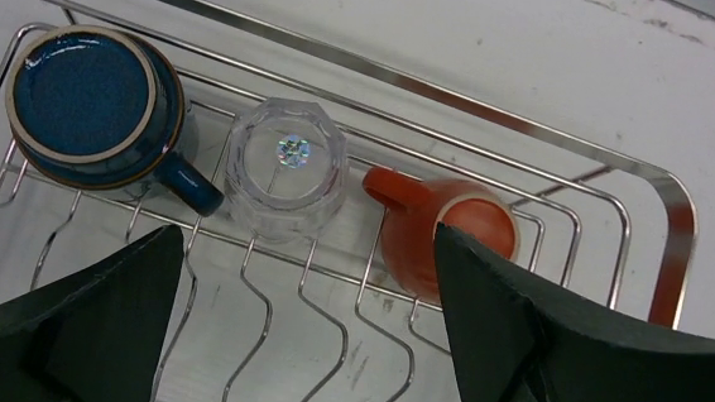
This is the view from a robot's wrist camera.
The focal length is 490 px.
Question: Which side of the upturned dark blue mug seen at [90, 109] needs a block so the orange-red mug seen at [414, 242] can't slide sideways into it, right or left, from the camera's view?
Answer: right

Question: If the orange-red mug seen at [414, 242] and the upturned dark blue mug seen at [90, 109] swapped places, which way would the orange-red mug seen at [414, 242] have to move across the image, left or right?
Answer: left

